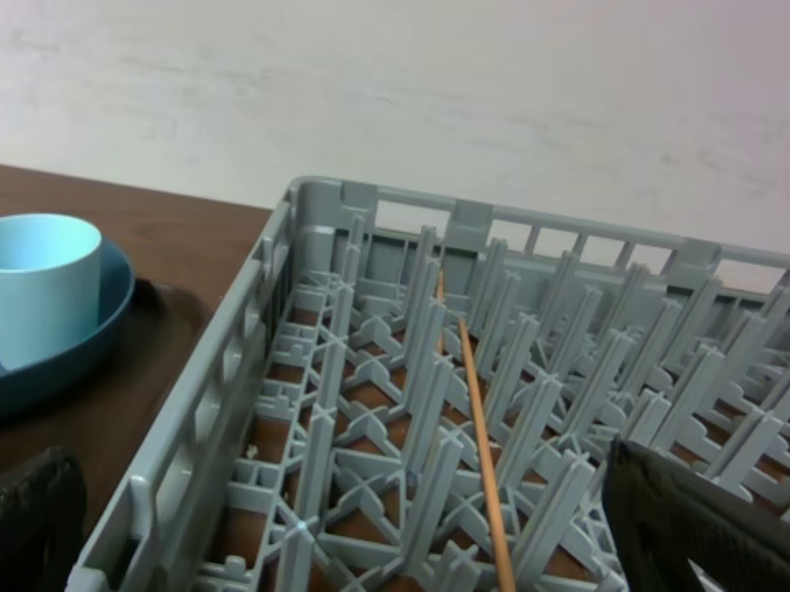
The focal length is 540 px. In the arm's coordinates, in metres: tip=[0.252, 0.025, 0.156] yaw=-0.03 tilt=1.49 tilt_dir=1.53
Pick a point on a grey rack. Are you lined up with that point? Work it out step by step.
Grey rack: at (660, 359)
Spot straight below the gripper: below the image
Offset right in the image ≈ 0.280 m
Offset up in the image ≈ 0.287 m
Image right, in the arm's axes = (cos(yaw), sin(yaw)) = (cos(-0.03), sin(-0.03)) = (1.000, -0.030)
Image up, in the arm's axes = (-sin(yaw), cos(yaw)) = (0.030, 1.000)
Move = offset right × image right + offset up × image up = 0.280 × (1.000, -0.030) + 0.287 × (0.030, 1.000) = (0.289, 0.279) m
Target = tip + move = (0.252, 0.025) + (0.289, 0.279) = (0.541, 0.304) m
Length of the move = √(0.289² + 0.279²) = 0.402 m
Lined up (within 0.02 m)? 0.402 ≥ 0.02, so no
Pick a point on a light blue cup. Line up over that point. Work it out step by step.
Light blue cup: at (46, 288)
Spot straight below the gripper: below the image
Offset right in the image ≈ -0.149 m
Offset up in the image ≈ 0.185 m
Image right, in the arm's axes = (cos(yaw), sin(yaw)) = (cos(-0.03), sin(-0.03)) = (1.000, -0.030)
Image up, in the arm's axes = (-sin(yaw), cos(yaw)) = (0.030, 1.000)
Move = offset right × image right + offset up × image up = -0.149 × (1.000, -0.030) + 0.185 × (0.030, 1.000) = (-0.143, 0.189) m
Target = tip + move = (0.252, 0.025) + (-0.143, 0.189) = (0.109, 0.214) m
Length of the move = √((-0.143)² + 0.189²) = 0.237 m
Already lined up (within 0.02 m)? 0.237 ≥ 0.02, so no
